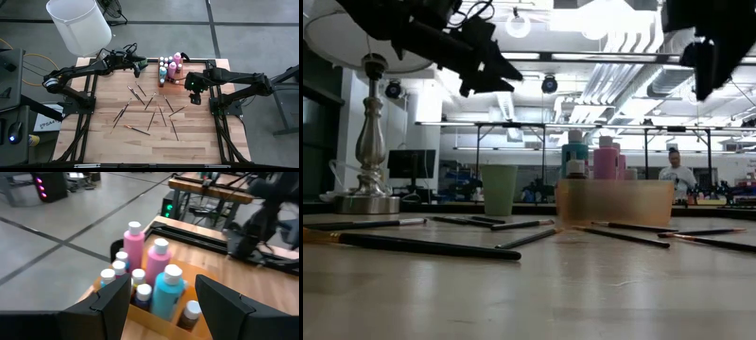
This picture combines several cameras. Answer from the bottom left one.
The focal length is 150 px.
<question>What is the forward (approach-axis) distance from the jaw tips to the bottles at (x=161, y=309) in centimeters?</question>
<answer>About 13.0 cm</answer>
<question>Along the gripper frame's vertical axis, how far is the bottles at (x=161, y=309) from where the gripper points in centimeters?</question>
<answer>Down by 12.8 cm</answer>
